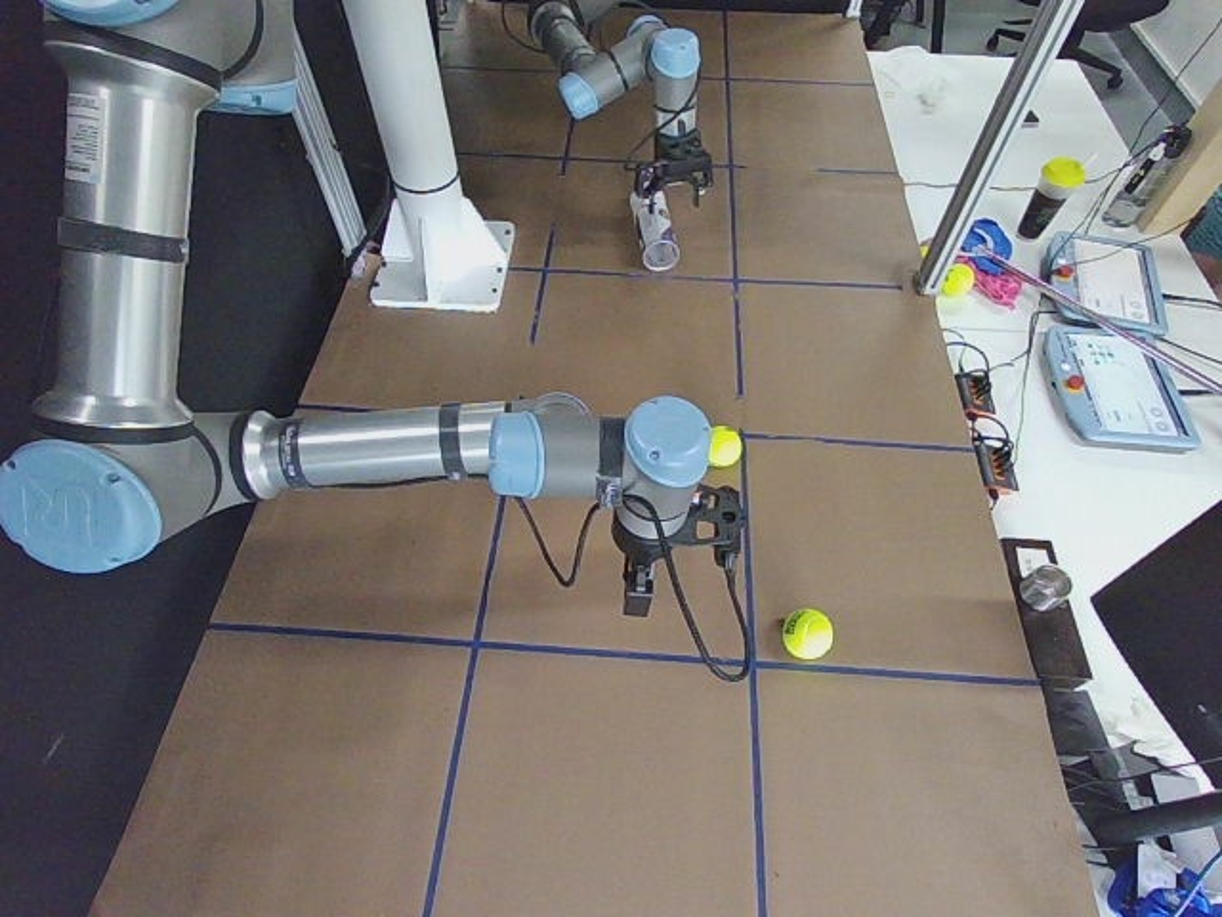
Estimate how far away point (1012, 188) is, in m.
1.81
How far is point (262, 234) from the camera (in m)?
1.27
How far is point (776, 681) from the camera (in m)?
0.99
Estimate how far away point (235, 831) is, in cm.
88.4
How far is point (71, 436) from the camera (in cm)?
55.6
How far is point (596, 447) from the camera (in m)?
0.61
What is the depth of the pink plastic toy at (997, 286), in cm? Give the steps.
Endpoints: (976, 275), (1018, 297)
Actual size ≈ 10.5 cm
Apparent size = √((1018 − 976)² + (297 − 275)²) = 47 px
Focal length ≈ 710 px
Distance = focal length × actual size / apparent size = 710 × 10.5 / 47 = 158.6 cm
